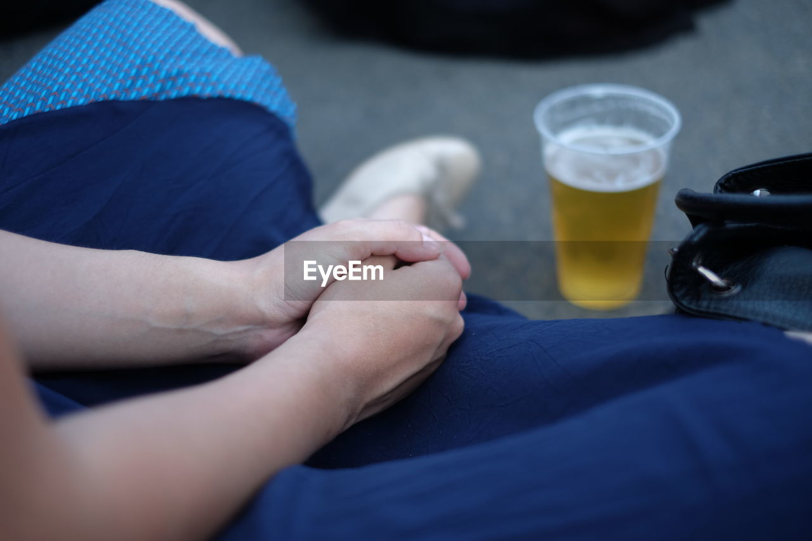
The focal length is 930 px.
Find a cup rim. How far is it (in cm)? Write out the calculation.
Pixel: (599, 92)
Edge pixels: (534, 110), (681, 120)
Span in the image = √((681 − 534)² + (120 − 110)²) = 147 px
True span ≈ 10.0 cm
Distance from the camera = focal length × true span ÷ span in the image = 930 × 10.0 ÷ 147 = 63.3 cm
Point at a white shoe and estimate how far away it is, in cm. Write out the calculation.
Pixel: (413, 176)
Edge pixels: (319, 210), (480, 163)
Span in the image = √((480 − 319)² + (210 − 163)²) = 168 px
True span ≈ 12.0 cm
Distance from the camera = focal length × true span ÷ span in the image = 930 × 12.0 ÷ 168 = 66.4 cm
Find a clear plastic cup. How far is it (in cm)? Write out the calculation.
Pixel: (603, 184)
Edge pixels: (597, 308), (608, 84)
Span in the image = √((608 − 597)² + (308 − 84)²) = 224 px
True span ≈ 15.2 cm
Distance from the camera = focal length × true span ÷ span in the image = 930 × 15.2 ÷ 224 = 63.1 cm
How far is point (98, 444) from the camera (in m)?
0.333
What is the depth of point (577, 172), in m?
0.602
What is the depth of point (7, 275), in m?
0.417
